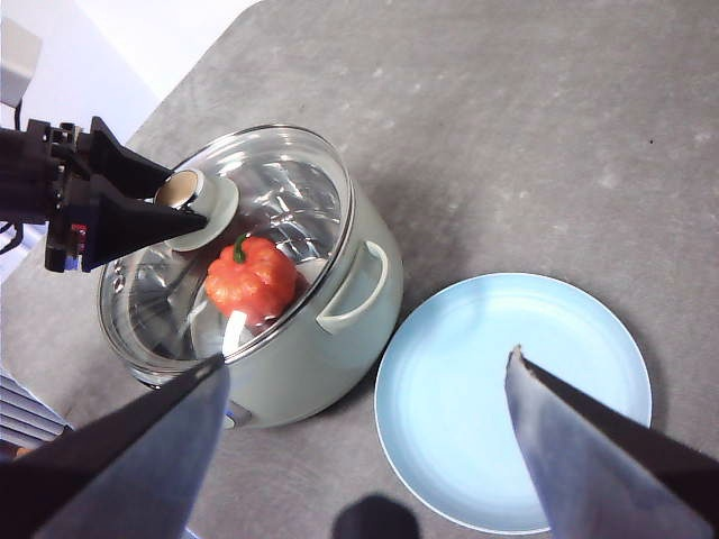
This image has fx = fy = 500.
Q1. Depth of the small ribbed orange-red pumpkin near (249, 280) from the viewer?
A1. 0.428 m

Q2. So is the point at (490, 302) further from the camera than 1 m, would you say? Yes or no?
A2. no

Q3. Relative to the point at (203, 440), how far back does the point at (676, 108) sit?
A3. 0.369 m

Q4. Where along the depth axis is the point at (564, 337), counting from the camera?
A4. 0.400 m

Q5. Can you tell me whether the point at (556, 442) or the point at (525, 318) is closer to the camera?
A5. the point at (556, 442)

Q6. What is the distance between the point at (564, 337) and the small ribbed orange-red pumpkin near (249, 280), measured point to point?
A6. 0.260 m

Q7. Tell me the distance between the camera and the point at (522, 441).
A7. 0.119 m

